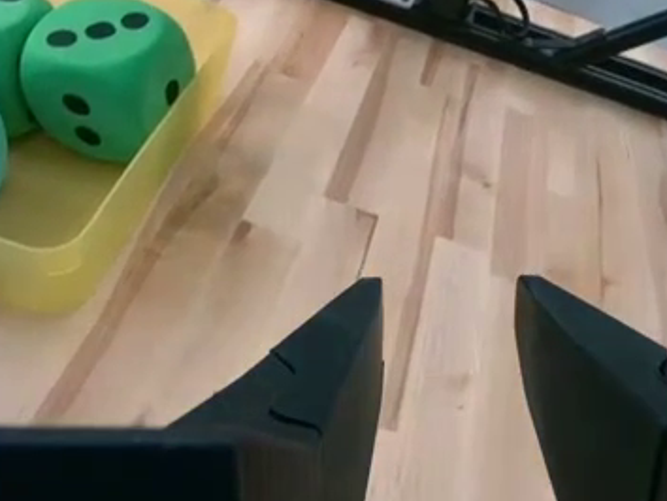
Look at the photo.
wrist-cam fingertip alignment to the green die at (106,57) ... left: 0.18 meters; up: 0.01 meters
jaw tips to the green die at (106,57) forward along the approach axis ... 0.26 meters
